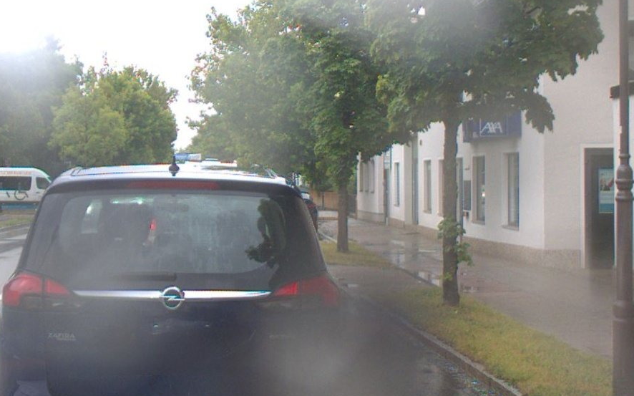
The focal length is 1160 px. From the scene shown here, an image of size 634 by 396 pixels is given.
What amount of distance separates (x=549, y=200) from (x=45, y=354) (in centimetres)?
1925

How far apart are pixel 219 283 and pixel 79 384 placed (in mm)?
771

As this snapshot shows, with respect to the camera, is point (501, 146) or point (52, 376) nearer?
point (52, 376)

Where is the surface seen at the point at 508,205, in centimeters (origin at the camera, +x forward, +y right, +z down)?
(2710, 440, 16)

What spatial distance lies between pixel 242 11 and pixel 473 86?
1573 inches

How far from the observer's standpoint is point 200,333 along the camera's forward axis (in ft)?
17.2

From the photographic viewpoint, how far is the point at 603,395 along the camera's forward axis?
26.8 ft

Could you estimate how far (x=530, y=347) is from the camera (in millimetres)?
11145

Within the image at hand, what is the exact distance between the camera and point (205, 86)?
51516 millimetres

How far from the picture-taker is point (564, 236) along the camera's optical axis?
23479mm

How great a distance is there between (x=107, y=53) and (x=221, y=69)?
2444 centimetres

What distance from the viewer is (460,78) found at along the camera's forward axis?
13.8 metres

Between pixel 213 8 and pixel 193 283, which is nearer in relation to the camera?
pixel 193 283

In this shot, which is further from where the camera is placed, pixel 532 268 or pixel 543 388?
pixel 532 268

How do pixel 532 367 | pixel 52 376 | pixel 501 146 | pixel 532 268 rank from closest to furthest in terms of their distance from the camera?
pixel 52 376
pixel 532 367
pixel 532 268
pixel 501 146

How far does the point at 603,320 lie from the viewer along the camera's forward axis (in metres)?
13.9

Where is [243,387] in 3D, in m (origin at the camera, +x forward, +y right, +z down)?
(5.27, -0.34, 0.82)

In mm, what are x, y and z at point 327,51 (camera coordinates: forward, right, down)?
(25628, 224, -3072)

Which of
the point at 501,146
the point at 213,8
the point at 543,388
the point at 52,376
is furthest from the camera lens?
the point at 213,8

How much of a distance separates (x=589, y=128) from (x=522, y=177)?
2242 mm

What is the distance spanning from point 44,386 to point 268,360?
1.02 metres

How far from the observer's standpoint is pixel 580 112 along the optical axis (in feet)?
76.9

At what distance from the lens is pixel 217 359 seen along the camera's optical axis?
17.4 feet
